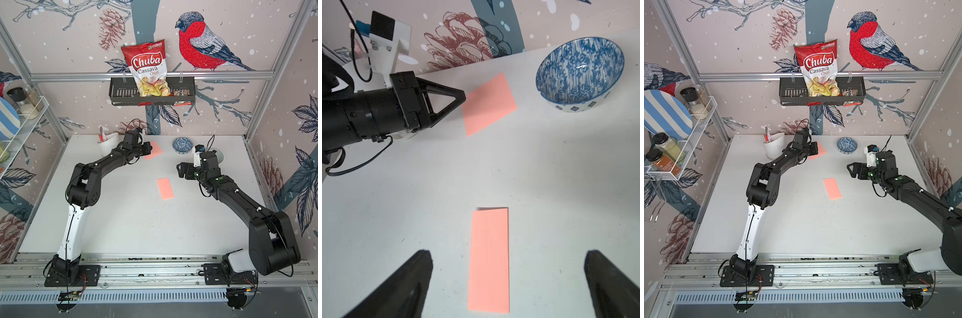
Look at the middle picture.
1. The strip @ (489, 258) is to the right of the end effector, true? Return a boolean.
False
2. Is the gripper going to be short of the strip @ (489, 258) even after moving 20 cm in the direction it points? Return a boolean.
False
